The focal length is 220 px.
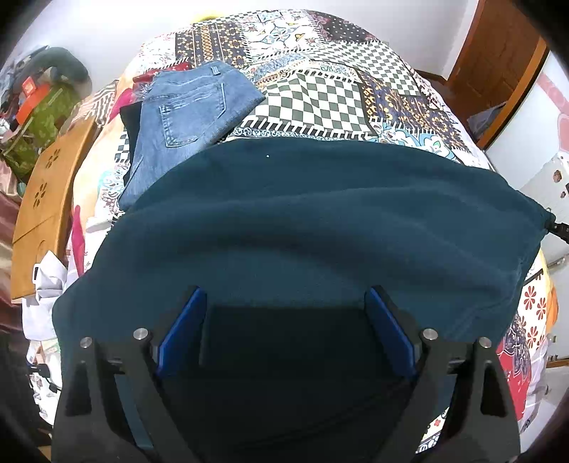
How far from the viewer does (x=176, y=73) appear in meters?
0.336

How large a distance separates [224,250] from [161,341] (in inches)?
2.75

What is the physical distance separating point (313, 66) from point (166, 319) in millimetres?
359

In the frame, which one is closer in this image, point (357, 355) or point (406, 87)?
point (357, 355)

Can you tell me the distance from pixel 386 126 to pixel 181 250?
0.315m

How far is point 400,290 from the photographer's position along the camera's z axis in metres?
0.116

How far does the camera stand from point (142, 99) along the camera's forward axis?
35.1 cm

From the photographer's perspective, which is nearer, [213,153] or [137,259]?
[137,259]

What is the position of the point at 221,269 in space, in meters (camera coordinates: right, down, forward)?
(-0.037, 0.023, 0.123)

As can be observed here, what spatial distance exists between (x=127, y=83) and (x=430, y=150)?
0.721m

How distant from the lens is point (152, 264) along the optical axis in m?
0.122

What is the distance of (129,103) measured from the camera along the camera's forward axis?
342 mm

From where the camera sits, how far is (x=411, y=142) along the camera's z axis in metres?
0.295

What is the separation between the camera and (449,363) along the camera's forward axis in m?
0.048

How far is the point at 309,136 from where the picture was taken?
24.5 cm

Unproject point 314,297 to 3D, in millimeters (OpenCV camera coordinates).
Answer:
(16, 37, 115)

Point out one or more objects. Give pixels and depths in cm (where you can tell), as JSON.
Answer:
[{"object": "patterned bedspread", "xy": [338, 93], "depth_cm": 26.5}, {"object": "wooden board", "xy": [46, 199]}]

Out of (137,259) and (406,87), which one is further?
(406,87)
